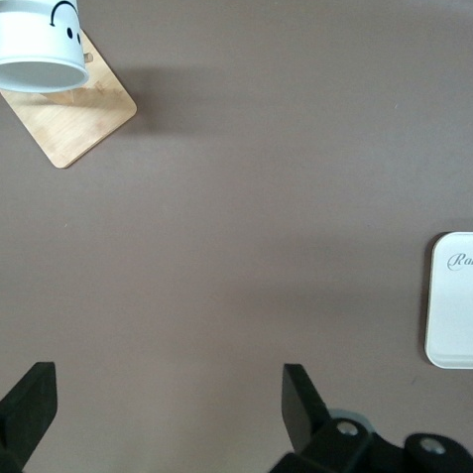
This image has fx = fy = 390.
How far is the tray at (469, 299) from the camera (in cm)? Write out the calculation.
True size: about 22.4 cm
Opposite edges: (465, 232), (465, 369)
Size in the image = 369 - 232 = 137 px
Depth = focal length * true size / size in the image = 390 * 22.4 / 137 = 63.8 cm
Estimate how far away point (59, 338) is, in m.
0.650
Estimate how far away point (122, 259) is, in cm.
62.8
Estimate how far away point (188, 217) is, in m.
0.614
